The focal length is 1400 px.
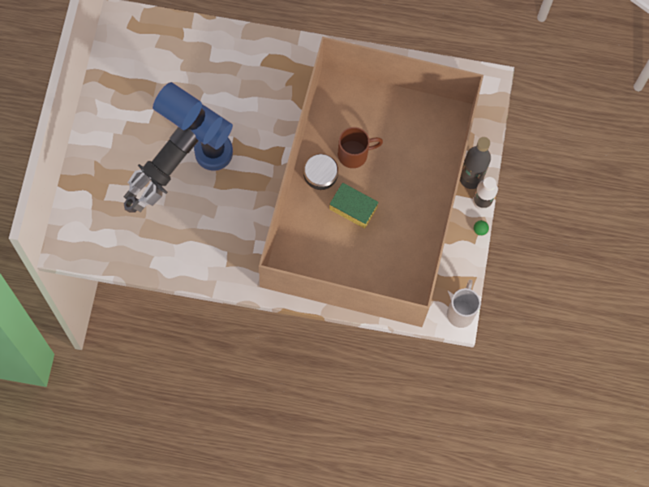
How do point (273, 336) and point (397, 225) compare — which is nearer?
point (397, 225)

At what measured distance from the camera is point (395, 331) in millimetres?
3333

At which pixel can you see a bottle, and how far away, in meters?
(485, 194), 3.331 meters

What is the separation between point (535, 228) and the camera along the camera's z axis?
4.264 m

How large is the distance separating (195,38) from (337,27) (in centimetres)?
99.6

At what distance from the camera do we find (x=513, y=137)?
14.285ft

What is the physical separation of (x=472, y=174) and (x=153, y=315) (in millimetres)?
1236

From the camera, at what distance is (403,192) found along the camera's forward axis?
3.428 metres

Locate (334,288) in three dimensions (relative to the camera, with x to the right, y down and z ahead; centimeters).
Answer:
(2.3, 10.3, 320.0)

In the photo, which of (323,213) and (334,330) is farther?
(334,330)

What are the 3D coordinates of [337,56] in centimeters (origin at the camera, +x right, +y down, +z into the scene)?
(3.1, -46.1, 344.2)

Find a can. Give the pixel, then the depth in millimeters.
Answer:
[320,171], 3402 millimeters

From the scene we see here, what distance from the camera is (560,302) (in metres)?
4.194

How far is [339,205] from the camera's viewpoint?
11.067 ft

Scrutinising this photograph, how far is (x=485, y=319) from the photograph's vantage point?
4.171m

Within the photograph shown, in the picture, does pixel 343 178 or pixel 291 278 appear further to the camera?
pixel 343 178

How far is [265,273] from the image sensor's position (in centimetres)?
322.0

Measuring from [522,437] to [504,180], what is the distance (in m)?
0.799

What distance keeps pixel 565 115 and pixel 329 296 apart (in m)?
1.434
